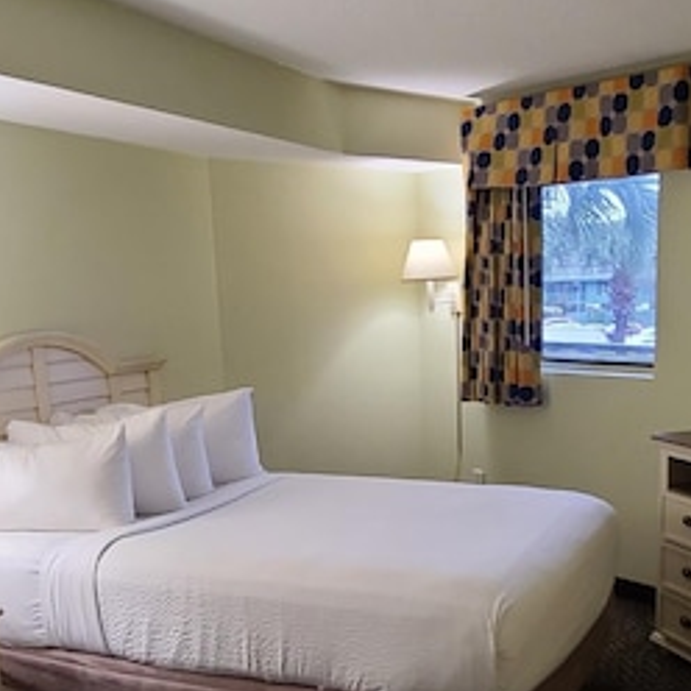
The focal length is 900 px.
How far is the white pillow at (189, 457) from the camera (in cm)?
353.9
